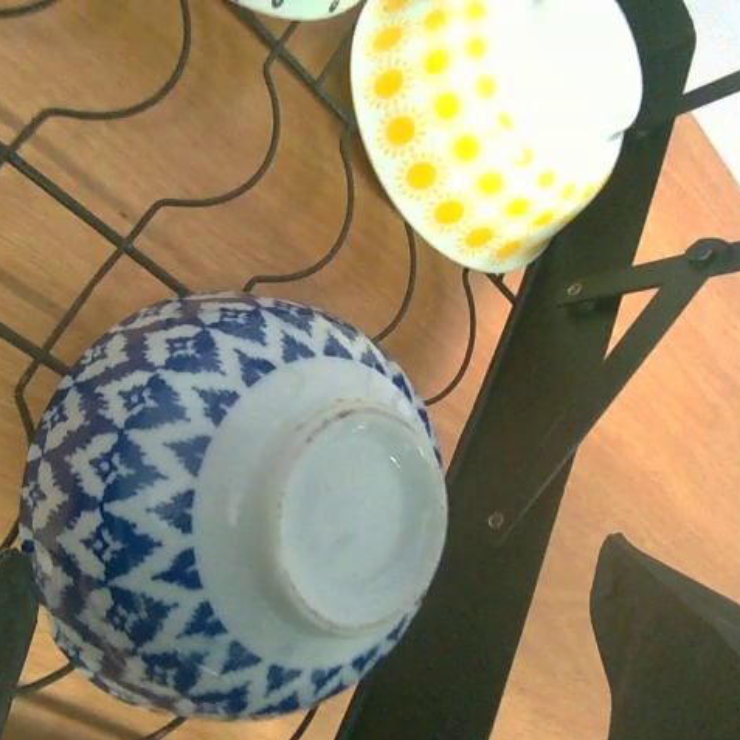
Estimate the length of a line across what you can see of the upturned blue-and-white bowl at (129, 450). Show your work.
Real span ≈ 9.9 cm
Opposite edges: (20, 492), (446, 521)
Apparent span = √((446 - 20)² + (521 - 492)²) = 427 px
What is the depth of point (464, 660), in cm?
17.6
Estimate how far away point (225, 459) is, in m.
0.122
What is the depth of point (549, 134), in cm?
19.4
